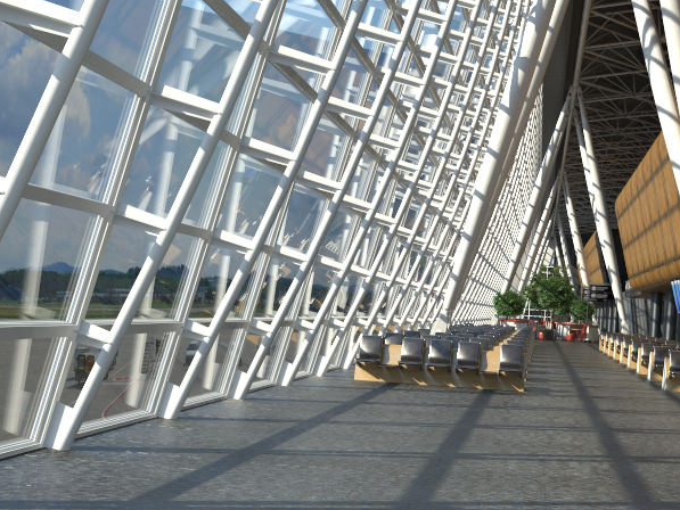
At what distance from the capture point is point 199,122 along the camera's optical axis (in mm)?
10427

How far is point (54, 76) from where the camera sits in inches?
249

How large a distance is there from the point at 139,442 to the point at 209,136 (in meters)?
3.08

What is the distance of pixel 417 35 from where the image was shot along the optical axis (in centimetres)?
1971

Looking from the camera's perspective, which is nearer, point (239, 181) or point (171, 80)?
point (171, 80)

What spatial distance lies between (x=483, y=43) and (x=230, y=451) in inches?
582

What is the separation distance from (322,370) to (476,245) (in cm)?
969

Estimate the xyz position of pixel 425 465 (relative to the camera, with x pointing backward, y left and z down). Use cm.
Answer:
(-930, -80, 197)

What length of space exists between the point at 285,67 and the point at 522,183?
140 ft

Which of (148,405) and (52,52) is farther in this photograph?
(148,405)

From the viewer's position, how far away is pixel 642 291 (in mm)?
53566

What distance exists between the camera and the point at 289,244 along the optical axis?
50.9 feet

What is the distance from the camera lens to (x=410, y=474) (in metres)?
8.74

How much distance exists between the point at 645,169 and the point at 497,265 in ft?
60.5

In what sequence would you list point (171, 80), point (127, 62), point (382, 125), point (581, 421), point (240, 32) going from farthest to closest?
1. point (382, 125)
2. point (581, 421)
3. point (240, 32)
4. point (171, 80)
5. point (127, 62)

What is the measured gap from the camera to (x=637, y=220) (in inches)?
1756

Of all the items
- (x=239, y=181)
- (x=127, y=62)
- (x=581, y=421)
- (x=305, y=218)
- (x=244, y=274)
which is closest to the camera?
(x=127, y=62)

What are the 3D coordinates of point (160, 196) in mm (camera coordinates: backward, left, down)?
(-10225, 1795, -580)

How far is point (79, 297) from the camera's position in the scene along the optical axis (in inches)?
359

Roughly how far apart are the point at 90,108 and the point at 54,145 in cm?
54

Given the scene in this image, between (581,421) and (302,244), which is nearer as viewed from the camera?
(581,421)

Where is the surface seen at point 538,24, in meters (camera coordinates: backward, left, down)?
(-25.04, -4.93, -5.72)

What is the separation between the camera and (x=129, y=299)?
9.03m
